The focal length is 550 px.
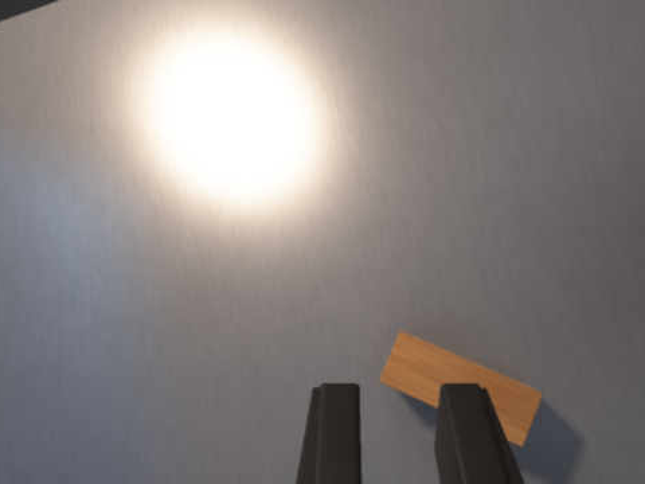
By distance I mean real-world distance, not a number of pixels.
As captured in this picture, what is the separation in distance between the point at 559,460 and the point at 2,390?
1.521 feet

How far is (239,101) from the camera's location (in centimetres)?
48.9

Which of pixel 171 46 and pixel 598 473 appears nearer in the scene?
pixel 598 473

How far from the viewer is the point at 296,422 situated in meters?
0.439

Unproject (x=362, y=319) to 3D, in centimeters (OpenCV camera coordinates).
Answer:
(3.2, 6.2, 44.1)

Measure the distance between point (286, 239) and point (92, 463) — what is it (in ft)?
0.807

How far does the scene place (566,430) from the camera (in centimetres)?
40.0

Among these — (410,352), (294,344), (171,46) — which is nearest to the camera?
(410,352)

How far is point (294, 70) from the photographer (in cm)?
48.3

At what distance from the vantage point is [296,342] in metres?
0.449

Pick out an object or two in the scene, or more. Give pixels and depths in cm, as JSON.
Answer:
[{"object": "block", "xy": [437, 367], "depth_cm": 37.6}]

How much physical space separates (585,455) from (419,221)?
0.697 ft

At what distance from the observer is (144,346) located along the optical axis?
473 millimetres

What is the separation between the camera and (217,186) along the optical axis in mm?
482

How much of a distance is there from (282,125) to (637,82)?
290 mm

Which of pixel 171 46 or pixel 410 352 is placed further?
pixel 171 46

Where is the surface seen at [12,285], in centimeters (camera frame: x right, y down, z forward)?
(-27.6, 3.9, 50.5)

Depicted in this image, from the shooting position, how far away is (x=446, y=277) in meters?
0.433
